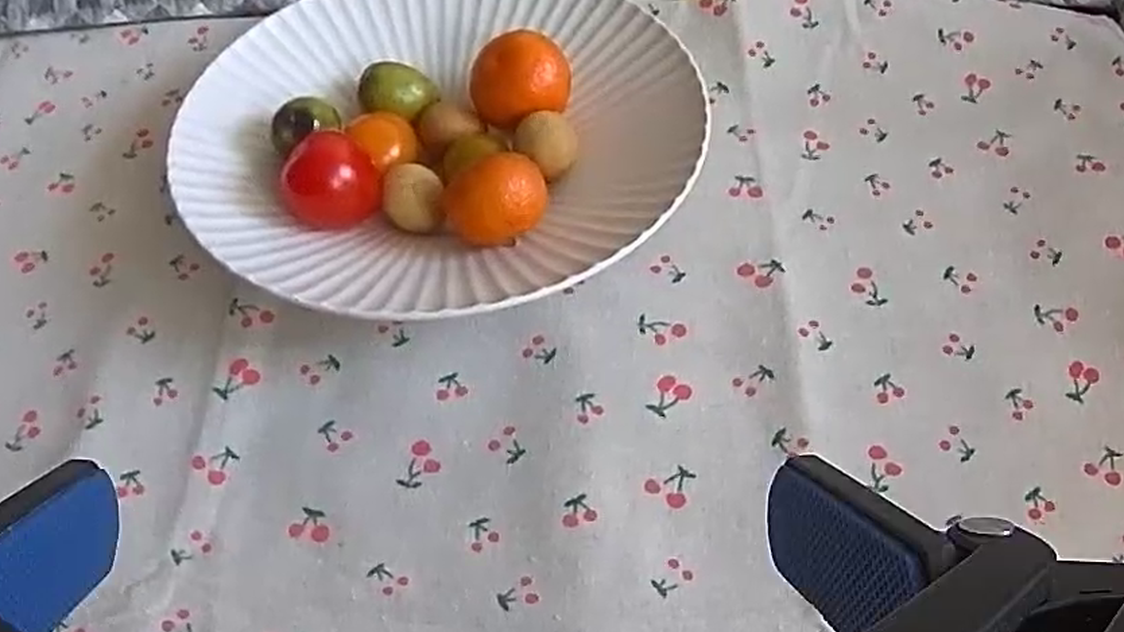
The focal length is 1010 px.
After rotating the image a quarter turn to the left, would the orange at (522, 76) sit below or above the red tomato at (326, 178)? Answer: Above
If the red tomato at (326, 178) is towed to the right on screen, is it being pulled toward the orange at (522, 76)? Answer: Yes
